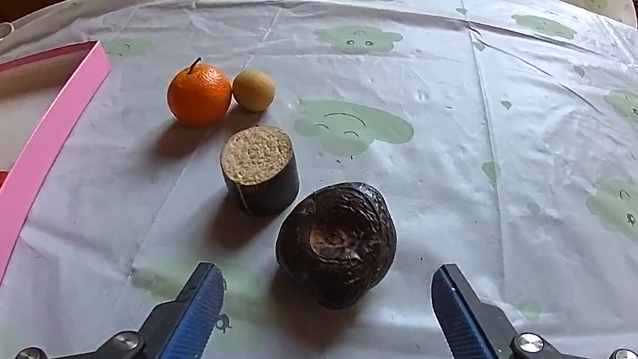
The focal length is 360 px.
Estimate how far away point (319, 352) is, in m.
0.124
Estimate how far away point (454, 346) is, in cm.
9.1
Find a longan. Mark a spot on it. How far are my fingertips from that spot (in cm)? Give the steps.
Where the fingertips would meet: pixel (329, 271), depth ≈ 12.9 cm
Longan: pixel (254, 90), depth ≈ 20.4 cm
Ahead = object depth − fingertip depth = 20.4 − 12.9 = 7.5 cm
Right of the fingertips ≈ -4.3 cm
Down from the fingertips ≈ -8.3 cm
Total distance = √(ahead² + right² + down²) = √(7.5² + (-4.3)² + (-8.3)²) = 12.0 cm
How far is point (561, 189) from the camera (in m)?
0.168
